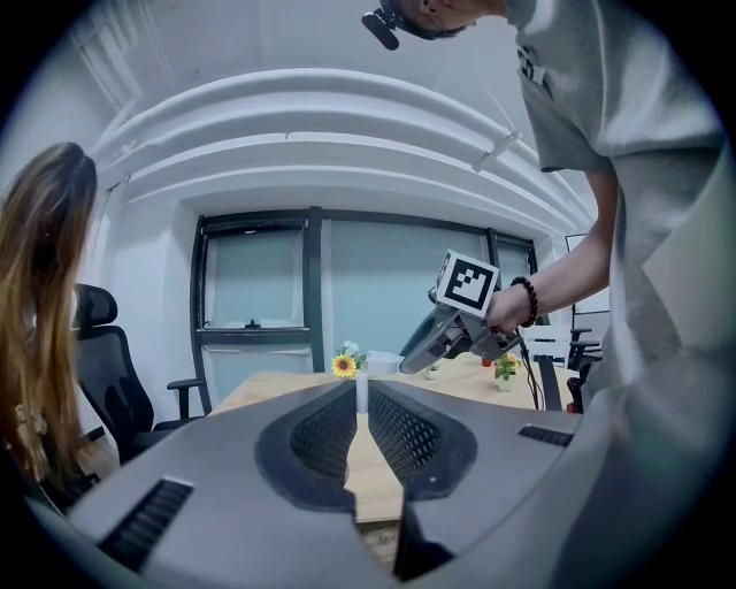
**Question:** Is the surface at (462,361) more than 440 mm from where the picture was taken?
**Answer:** Yes

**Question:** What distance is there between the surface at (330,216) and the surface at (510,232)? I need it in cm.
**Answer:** Roughly 191.3 cm

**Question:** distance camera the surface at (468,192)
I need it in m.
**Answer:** Roughly 1.152 m

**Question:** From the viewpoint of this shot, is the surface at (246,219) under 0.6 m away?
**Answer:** No

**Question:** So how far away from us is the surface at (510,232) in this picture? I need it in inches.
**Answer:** Roughly 60.7 in

